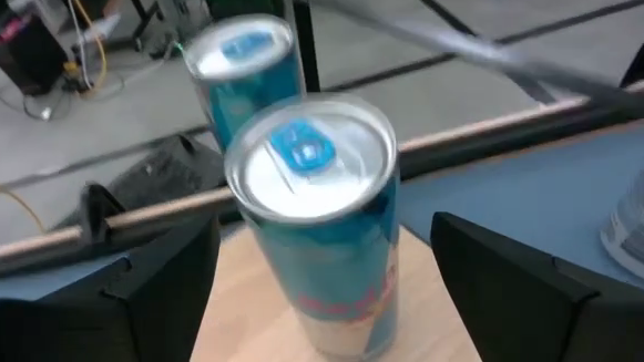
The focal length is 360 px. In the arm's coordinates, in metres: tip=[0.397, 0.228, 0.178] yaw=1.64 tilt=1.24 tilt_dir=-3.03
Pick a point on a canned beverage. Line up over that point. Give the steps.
Canned beverage: at (313, 153)
Where the gripper would land: (326, 229)
Error right in the picture ~ -0.001 m
Error up in the picture ~ 0.017 m
Picture right, in the arm's axes = (cos(yaw), sin(yaw)) = (cos(1.64), sin(1.64)) = (-0.069, 0.998)
Picture up, in the arm's axes = (-sin(yaw), cos(yaw)) = (-0.998, -0.069)
Move = error right * picture right + error up * picture up = -0.001 * (-0.069, 0.998) + 0.017 * (-0.998, -0.069) = (-0.017, -0.002) m
Goal = tip + move = (0.397, 0.228) + (-0.017, -0.002) = (0.380, 0.226) m
Distance to move = sqrt((-0.017)**2 + (-0.002)**2) = 0.017 m
Lined up already (within 0.02 m)? 0.017 < 0.02, so yes
